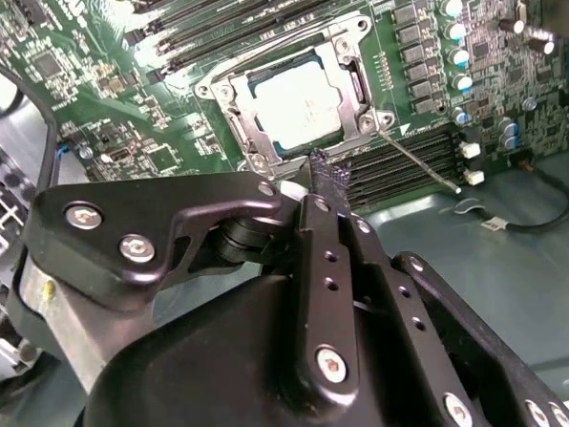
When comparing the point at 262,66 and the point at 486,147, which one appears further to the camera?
the point at 486,147

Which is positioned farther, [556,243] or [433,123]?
[433,123]

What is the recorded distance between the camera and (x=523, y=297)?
0.18 metres

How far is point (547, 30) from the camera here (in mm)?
193

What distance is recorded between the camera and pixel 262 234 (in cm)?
11.0

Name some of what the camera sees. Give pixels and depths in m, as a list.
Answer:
- cpu cover [353, 74]: 0.205 m
- thin metal locking lever [420, 160]: 0.237 m

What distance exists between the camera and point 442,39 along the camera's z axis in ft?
0.65

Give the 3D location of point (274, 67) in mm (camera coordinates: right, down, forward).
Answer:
(-5, -80, 205)

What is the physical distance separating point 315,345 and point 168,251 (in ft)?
0.11

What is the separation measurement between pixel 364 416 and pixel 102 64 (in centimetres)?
21.8

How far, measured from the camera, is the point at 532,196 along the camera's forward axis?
22.0cm

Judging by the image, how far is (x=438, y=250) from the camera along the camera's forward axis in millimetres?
221

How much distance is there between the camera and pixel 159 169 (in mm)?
245

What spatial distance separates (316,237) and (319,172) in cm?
5.3

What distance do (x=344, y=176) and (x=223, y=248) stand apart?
0.230ft

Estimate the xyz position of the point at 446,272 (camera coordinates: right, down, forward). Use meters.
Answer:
(0.089, 0.032, 0.207)

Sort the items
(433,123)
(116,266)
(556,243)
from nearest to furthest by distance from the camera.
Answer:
1. (116,266)
2. (556,243)
3. (433,123)

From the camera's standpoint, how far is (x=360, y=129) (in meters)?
0.22
